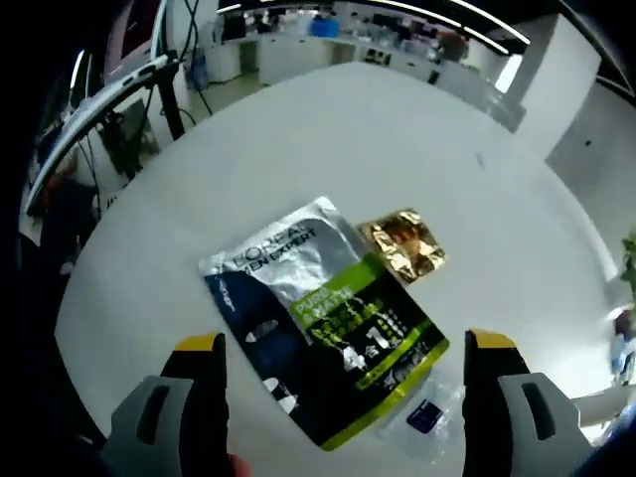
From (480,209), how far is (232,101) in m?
2.376

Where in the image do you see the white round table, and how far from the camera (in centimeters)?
(298, 129), 24.1 centimeters

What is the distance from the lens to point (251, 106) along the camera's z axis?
0.271 meters

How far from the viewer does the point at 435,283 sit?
0.159m

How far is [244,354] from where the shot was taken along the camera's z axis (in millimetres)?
112

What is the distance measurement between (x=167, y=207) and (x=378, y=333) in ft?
0.722

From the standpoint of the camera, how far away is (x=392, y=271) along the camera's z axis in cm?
15.7

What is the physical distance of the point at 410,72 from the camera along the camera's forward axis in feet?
4.324

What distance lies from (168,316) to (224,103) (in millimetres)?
2358

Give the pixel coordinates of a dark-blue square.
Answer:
[422, 417]

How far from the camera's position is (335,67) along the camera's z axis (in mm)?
488

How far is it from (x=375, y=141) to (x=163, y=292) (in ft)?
0.936

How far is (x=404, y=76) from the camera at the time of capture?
0.581 meters

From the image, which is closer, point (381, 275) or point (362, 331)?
point (362, 331)

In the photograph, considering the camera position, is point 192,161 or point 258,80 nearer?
point 192,161

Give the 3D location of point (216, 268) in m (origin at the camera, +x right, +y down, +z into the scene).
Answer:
(-0.090, 0.018, 0.136)

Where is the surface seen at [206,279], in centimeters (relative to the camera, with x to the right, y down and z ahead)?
(-9.6, 2.6, 13.0)

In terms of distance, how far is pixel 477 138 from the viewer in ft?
1.190

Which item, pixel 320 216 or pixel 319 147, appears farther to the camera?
pixel 319 147
